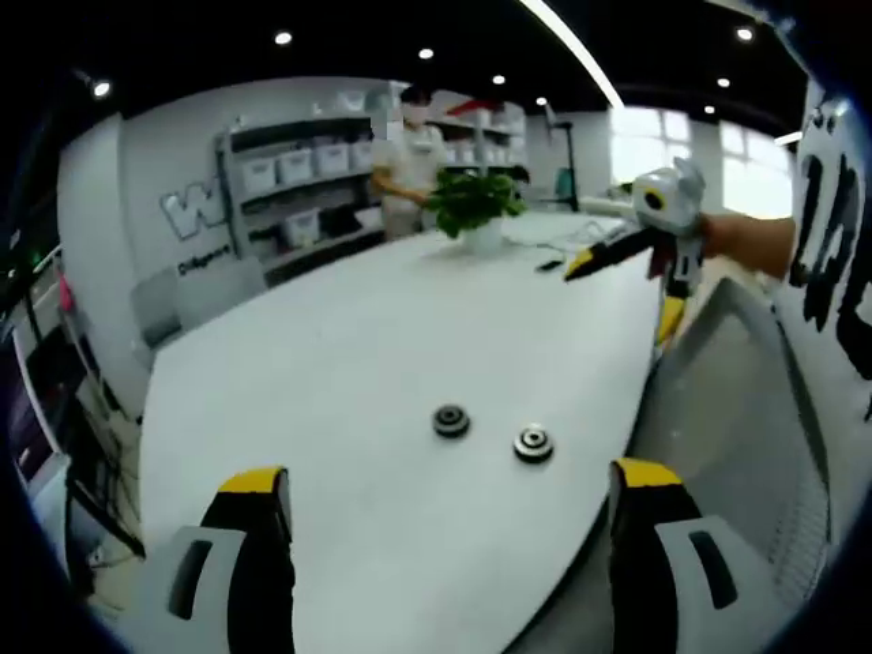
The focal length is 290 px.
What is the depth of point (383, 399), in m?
0.392
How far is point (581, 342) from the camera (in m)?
0.450
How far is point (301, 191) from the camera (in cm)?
223.4
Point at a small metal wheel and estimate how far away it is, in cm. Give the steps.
Location: (450, 418)
Edges: (432, 421), (469, 421)
Span in the image = 469 - 432 = 37 px
Actual span ~ 4.2 cm
Distance from the camera = focal length * actual span / span in the image = 290 * 4.2 / 37 = 32.9 cm
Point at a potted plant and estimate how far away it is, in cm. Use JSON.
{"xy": [468, 203], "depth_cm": 85.6}
